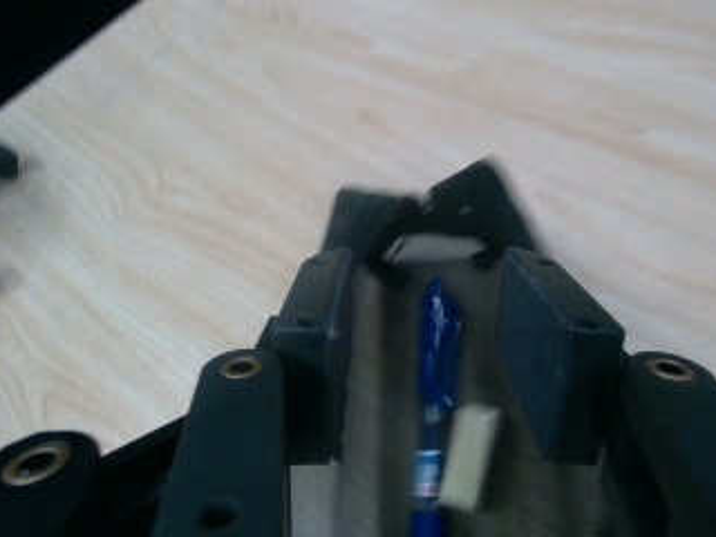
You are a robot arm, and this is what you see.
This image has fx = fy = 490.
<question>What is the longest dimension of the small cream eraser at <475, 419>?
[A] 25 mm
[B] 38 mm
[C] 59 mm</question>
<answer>[B]</answer>
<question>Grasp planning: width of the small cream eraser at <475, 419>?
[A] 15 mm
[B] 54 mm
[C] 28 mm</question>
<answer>[A]</answer>
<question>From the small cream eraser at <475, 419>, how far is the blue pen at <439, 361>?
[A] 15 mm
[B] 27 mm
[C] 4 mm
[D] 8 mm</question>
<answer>[B]</answer>
